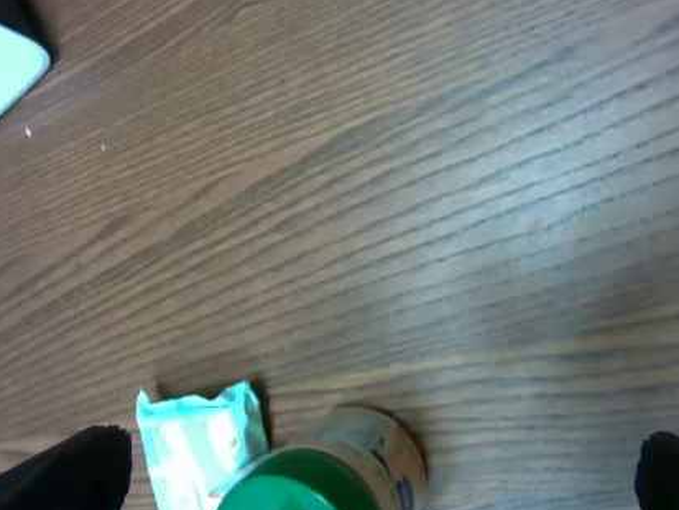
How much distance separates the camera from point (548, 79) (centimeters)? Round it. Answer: approx. 23 cm
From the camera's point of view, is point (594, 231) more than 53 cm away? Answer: no
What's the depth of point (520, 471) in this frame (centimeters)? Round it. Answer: approx. 24 cm
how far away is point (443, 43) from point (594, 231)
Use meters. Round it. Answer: approx. 0.11 m
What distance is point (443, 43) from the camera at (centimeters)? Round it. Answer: approx. 25 cm
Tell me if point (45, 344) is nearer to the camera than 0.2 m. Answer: no
